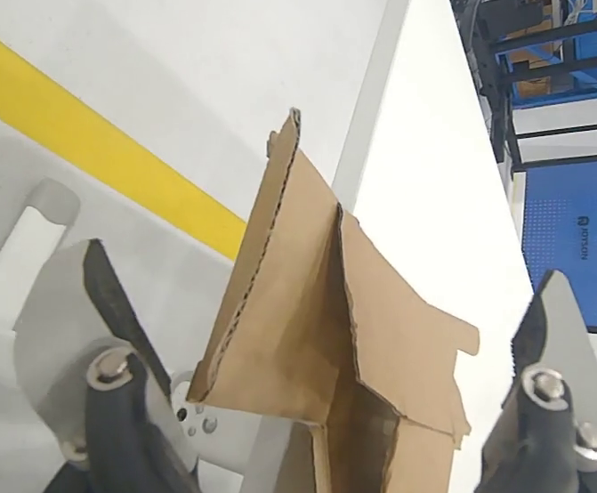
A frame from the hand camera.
How far from the camera would you say the spot at pixel x=203, y=54 is? I need it in m. Leave out the unit. -> 0.91
Estimate the camera's range to the spot at pixel x=492, y=25. I need it in m. Leave out the unit. -> 2.19
Please report the distance between the lens and the spot at pixel x=326, y=36. I need it in m. Leave out the unit. -> 1.30
Answer this for the image: the spot at pixel x=46, y=408 closer to the camera than the spot at pixel x=568, y=116? Return a boolean. -> True
Estimate depth: the spot at pixel x=96, y=77. I need it in m. Leave out the unit. -> 0.73
is the spot at pixel x=577, y=191 further away than 7 m from cam
Return a boolean. -> False
